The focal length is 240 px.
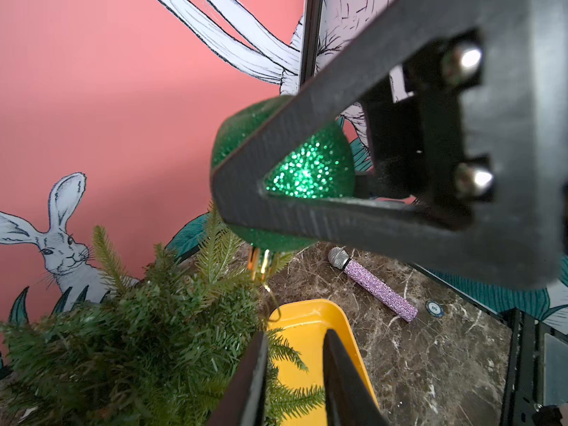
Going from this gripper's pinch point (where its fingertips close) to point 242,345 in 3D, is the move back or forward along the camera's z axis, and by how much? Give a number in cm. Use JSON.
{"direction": "forward", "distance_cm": 11.2}

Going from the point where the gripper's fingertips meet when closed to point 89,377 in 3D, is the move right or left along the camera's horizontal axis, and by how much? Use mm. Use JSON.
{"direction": "left", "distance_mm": 120}

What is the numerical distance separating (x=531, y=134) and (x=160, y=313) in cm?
20.9

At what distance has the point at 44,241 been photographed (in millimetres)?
454

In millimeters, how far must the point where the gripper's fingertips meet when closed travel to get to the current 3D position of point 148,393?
126

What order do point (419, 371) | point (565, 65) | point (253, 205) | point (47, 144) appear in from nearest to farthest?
point (565, 65), point (253, 205), point (47, 144), point (419, 371)

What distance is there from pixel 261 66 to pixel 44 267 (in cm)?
61.2

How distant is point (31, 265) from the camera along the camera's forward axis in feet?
1.49

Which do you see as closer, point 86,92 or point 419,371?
point 86,92

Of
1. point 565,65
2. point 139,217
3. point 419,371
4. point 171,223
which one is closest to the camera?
point 565,65

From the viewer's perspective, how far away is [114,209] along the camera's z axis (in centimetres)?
51.6

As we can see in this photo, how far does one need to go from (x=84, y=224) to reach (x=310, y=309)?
19.14 inches

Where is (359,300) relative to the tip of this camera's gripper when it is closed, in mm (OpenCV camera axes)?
(185, 154, 495)

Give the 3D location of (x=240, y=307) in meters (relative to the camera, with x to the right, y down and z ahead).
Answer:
(-0.037, 0.077, 0.213)

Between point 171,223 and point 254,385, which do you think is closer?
point 254,385

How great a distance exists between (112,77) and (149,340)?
0.43 m

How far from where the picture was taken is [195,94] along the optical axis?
1.711 ft

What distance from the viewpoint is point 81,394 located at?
142 mm

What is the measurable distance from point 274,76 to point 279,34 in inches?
3.57

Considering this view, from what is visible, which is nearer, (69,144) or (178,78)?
(69,144)

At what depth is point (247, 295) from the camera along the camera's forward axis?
21.6 cm

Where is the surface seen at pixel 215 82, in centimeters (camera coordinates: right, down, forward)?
(-15.4, -27.7, 54.2)

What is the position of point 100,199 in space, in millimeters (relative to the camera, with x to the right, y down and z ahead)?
(-362, -26, 487)

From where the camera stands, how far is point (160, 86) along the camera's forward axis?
1.536 ft

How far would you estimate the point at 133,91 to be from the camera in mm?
441

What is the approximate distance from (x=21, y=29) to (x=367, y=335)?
74.9 cm

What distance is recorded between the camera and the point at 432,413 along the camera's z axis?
433mm
